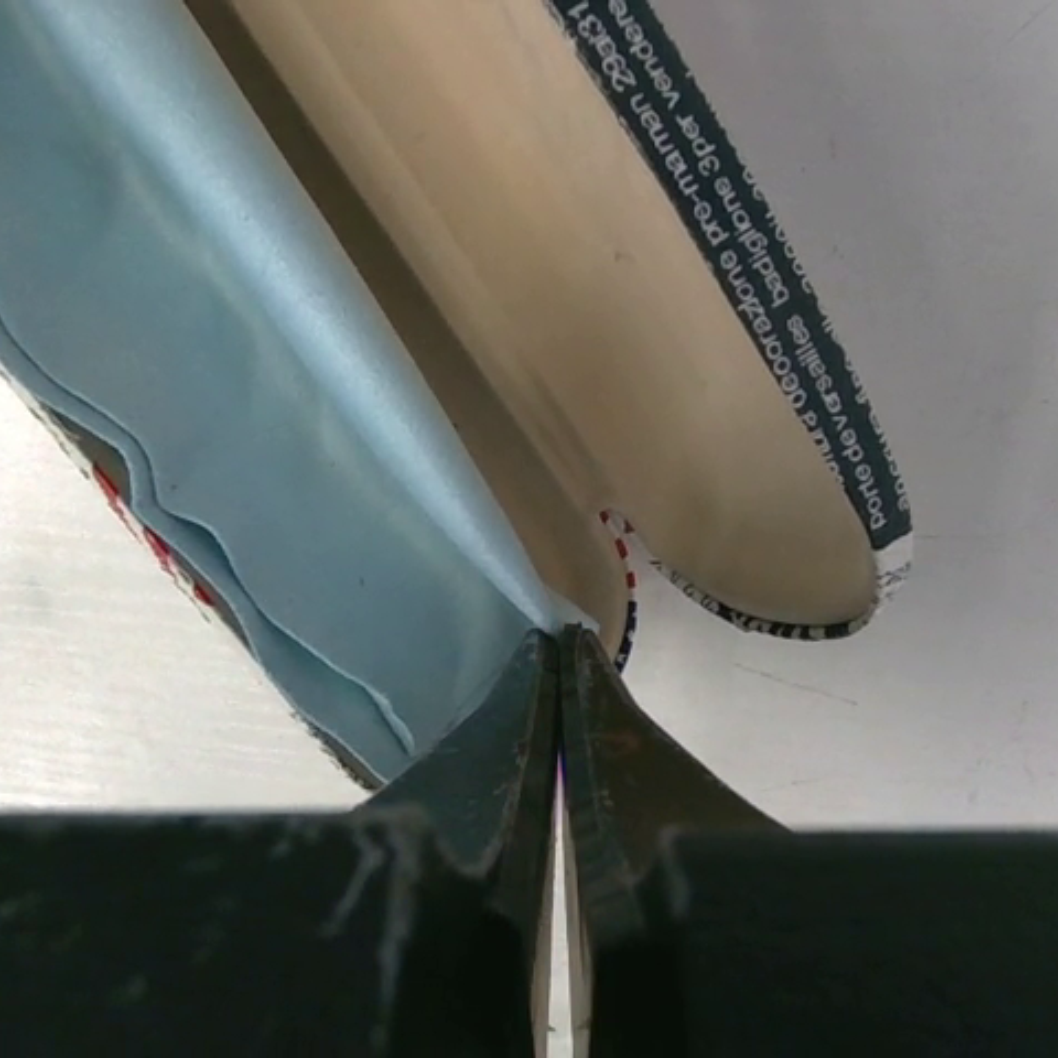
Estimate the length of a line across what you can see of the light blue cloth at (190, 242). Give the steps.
Actual size ≈ 4.5 cm
Endpoints: (32, 391), (281, 157)
Size in the image = √((281 − 32)² + (391 − 157)²) = 342 px
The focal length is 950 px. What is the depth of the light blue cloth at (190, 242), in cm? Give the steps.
Depth = focal length × actual size / size in the image = 950 × 4.5 / 342 = 12.5 cm
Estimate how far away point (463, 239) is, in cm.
14.4
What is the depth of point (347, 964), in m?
0.029
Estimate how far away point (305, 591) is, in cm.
13.6
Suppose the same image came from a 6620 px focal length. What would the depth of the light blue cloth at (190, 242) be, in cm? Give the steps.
Depth = focal length × actual size / size in the image = 6620 × 4.5 / 342 = 87.1 cm
